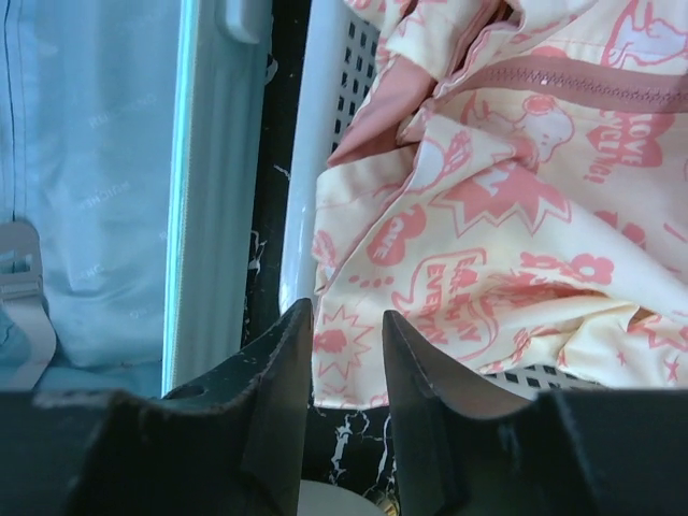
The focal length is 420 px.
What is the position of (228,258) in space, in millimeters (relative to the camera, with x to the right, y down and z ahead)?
(-71, -2, 250)

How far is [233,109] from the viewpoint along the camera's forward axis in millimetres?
220

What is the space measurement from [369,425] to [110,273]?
22.8 cm

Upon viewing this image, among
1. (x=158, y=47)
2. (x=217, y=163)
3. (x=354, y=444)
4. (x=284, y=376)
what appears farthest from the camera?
(x=354, y=444)

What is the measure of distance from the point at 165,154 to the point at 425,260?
0.723ft

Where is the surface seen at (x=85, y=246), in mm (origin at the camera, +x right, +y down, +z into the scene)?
(-198, -12, 314)

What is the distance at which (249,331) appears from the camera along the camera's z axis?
0.327 m

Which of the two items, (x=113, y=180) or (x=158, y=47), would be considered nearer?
(x=158, y=47)

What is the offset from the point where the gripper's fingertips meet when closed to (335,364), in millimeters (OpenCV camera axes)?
(-3, 24, 28)

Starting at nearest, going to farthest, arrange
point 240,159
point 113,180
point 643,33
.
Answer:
point 643,33 → point 240,159 → point 113,180

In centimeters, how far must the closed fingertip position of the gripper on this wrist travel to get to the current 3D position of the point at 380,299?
2.6

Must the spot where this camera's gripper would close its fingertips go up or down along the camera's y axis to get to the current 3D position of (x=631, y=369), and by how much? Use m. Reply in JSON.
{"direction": "down", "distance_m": 0.026}

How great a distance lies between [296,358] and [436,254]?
0.256ft

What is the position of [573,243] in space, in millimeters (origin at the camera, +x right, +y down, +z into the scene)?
(82, -7, 152)

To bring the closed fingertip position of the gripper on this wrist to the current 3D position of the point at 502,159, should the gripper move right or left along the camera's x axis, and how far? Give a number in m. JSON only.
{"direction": "right", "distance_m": 0.060}

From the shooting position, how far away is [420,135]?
16.9cm

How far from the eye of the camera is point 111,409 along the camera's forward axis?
0.108ft

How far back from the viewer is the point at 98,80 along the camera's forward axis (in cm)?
28.6

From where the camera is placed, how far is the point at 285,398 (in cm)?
9.1

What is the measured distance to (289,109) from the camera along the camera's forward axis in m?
0.286

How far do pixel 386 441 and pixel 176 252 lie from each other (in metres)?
0.224

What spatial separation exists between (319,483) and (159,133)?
0.292 metres

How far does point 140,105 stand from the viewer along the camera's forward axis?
289mm

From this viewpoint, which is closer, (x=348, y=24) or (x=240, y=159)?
(x=348, y=24)

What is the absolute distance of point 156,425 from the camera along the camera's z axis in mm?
40

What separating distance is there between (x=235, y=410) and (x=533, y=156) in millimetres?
180

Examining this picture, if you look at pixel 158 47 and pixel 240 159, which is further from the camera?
pixel 158 47
